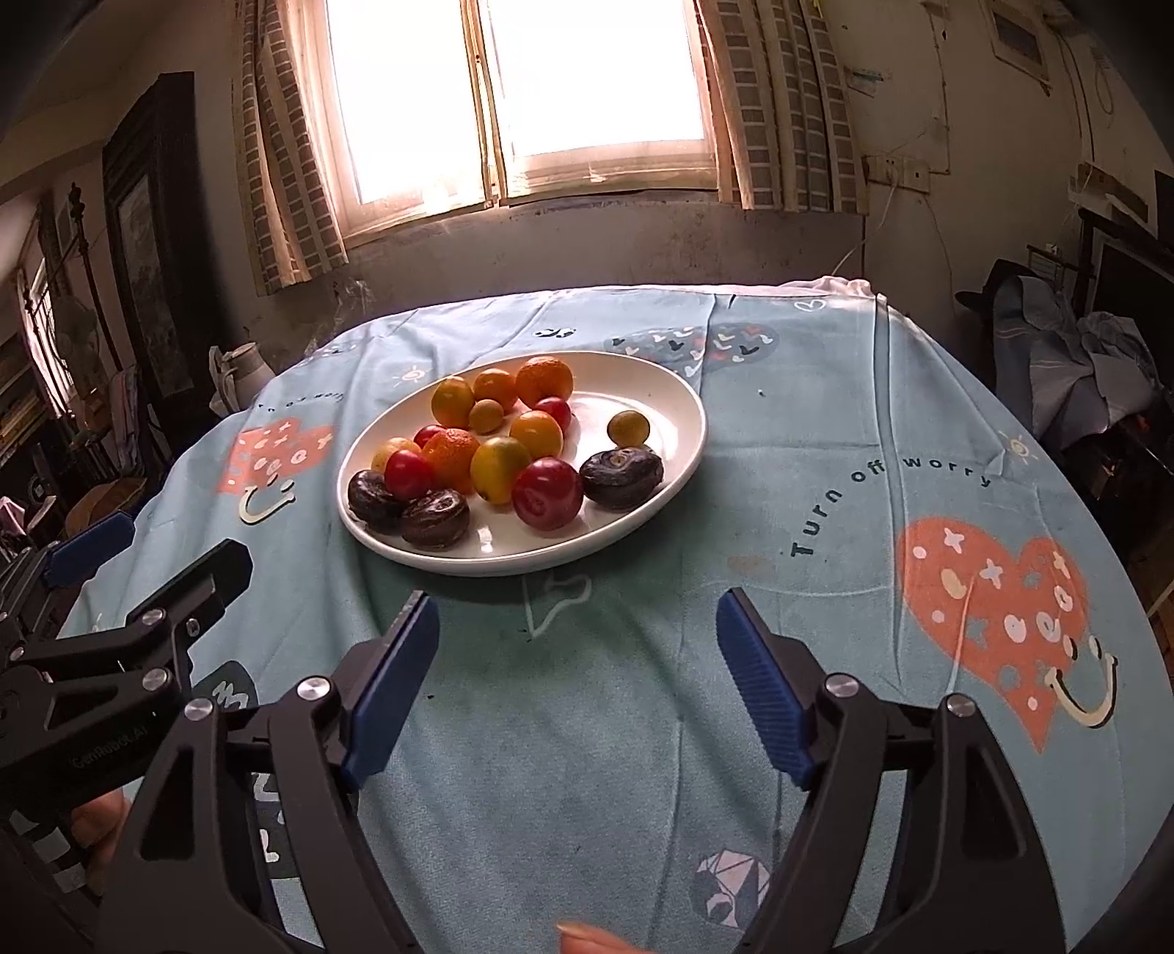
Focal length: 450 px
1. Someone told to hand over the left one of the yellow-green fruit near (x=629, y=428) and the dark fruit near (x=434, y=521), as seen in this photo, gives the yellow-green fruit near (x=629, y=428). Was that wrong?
yes
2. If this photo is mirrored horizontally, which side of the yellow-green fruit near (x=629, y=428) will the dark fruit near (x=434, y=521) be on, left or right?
right
